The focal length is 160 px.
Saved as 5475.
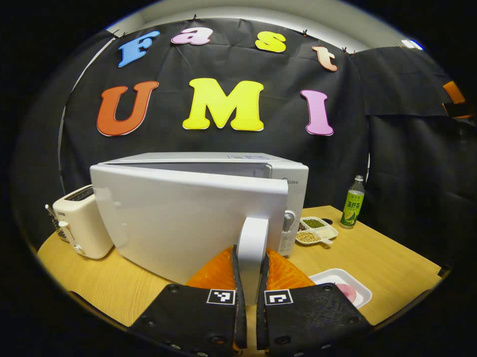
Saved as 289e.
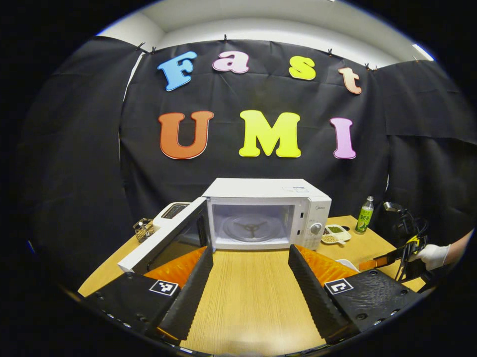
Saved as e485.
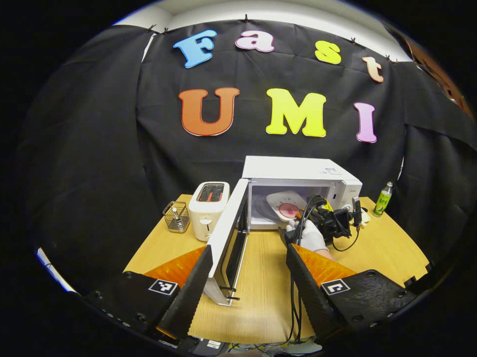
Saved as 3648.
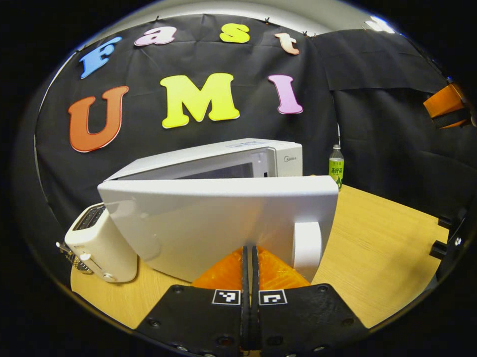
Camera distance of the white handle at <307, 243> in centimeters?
10.6 cm.
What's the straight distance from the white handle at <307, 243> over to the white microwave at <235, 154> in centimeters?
22.0 cm.
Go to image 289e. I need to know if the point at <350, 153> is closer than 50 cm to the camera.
Nope.
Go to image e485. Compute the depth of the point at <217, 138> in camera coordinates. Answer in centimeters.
78.2 cm.
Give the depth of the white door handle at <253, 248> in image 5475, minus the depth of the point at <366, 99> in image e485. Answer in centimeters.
-50.3 cm.
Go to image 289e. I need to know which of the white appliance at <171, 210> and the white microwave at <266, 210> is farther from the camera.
The white microwave.
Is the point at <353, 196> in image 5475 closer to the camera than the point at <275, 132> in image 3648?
Yep.
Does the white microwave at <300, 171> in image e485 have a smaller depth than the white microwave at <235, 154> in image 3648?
Nope.
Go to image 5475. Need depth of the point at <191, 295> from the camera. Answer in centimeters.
6.0 cm.
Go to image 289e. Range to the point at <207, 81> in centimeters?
73.9 cm.
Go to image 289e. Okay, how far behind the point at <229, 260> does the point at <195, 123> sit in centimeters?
32.0 cm.
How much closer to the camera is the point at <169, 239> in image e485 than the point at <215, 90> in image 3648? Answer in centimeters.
12.2 cm.
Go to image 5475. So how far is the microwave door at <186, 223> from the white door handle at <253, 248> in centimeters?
7.9 cm.
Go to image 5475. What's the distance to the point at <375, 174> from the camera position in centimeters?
67.7 cm.
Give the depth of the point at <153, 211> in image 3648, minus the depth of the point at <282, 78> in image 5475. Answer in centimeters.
-48.7 cm.
